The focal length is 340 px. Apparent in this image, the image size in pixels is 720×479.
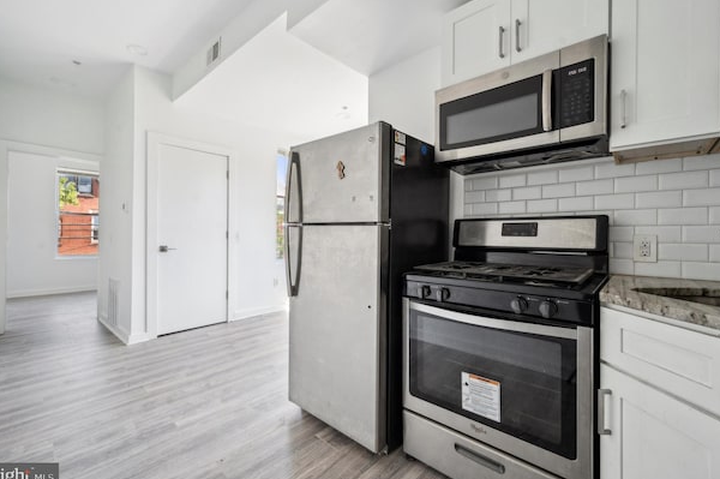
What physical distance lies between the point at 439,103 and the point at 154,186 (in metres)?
3.14

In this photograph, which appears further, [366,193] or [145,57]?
[145,57]

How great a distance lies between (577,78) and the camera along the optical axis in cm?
138

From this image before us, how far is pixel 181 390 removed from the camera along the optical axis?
2.41 metres

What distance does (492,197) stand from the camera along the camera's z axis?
2.01 metres

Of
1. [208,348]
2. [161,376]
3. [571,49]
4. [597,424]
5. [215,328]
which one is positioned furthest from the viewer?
[215,328]

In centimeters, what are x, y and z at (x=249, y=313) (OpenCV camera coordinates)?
(-145, 97, 441)

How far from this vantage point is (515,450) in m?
1.31

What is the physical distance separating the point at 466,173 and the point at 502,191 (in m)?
0.24

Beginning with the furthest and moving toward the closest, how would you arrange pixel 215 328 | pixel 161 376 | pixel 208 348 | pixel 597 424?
1. pixel 215 328
2. pixel 208 348
3. pixel 161 376
4. pixel 597 424

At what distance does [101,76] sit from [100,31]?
3.43 feet

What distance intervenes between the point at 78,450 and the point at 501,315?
219 cm

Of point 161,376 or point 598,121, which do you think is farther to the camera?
point 161,376

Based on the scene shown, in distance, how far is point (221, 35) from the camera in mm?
2810

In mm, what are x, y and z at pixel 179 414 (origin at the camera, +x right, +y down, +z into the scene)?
(-1116, 1082, 2093)

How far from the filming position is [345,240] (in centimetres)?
176

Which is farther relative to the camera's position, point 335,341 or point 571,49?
point 335,341

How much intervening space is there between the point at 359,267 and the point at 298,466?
3.27ft

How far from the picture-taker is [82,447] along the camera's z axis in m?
1.77

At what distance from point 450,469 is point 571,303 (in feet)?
3.02

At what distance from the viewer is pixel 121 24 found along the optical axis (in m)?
2.78

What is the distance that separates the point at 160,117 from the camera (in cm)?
359

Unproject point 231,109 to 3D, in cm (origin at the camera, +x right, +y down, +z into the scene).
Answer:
(-149, -150, 385)
